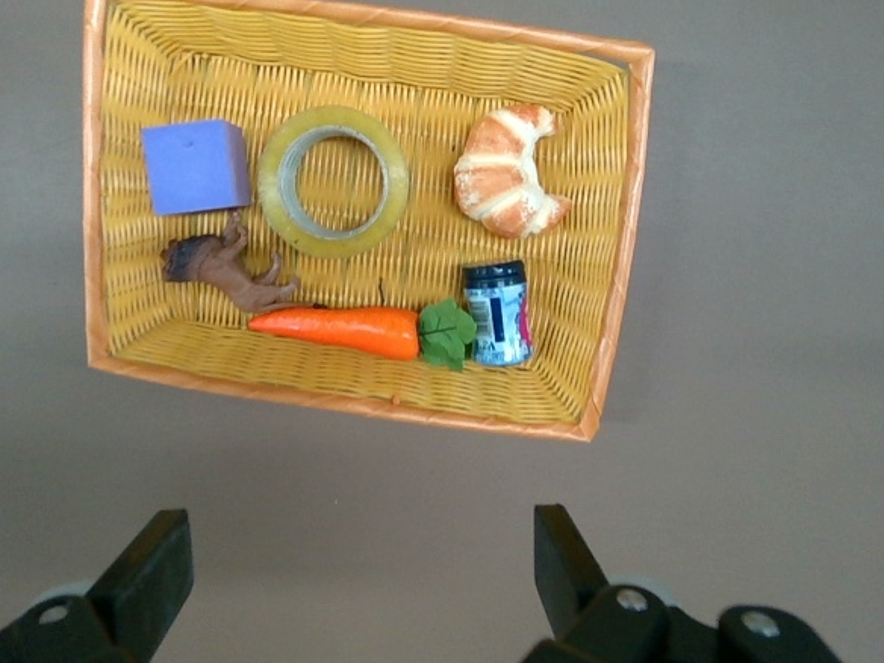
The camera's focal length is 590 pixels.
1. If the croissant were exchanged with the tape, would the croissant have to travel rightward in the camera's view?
No.
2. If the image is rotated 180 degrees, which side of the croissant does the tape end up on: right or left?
Right.
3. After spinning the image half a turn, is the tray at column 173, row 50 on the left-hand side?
No.
